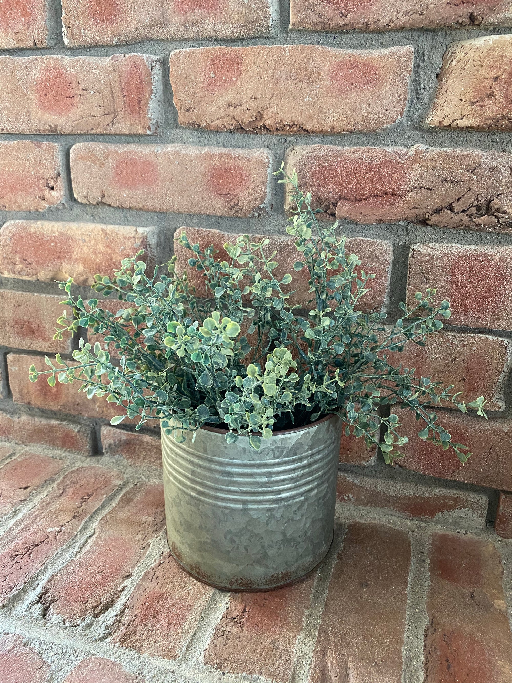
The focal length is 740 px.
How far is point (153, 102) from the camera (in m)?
0.642
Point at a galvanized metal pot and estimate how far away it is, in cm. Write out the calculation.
Pixel: (252, 504)
Opposite edges: (167, 534), (337, 471)
Apparent size = √((337 − 167)² + (534 − 471)²) = 181 px
Actual size ≈ 14.0 cm
Depth = focal length × actual size ÷ apparent size = 740 × 14.0 ÷ 181 = 57.2 cm
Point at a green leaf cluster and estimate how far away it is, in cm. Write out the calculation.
Pixel: (259, 344)
Opposite edges: (61, 327), (484, 399)
Apparent size = √((484 − 61)² + (399 − 327)²) = 429 px
Actual size ≈ 33.4 cm
Depth = focal length × actual size ÷ apparent size = 740 × 33.4 ÷ 429 = 57.6 cm
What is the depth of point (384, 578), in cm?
60.3
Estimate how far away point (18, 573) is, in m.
0.599
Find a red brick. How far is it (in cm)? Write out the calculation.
Pixel: (289, 88)
Opposite edges: (173, 88), (406, 88)
Apparent size = 406 − 173 = 233 px
Actual size ≈ 19.0 cm
Depth = focal length × actual size ÷ apparent size = 740 × 19.0 ÷ 233 = 60.3 cm
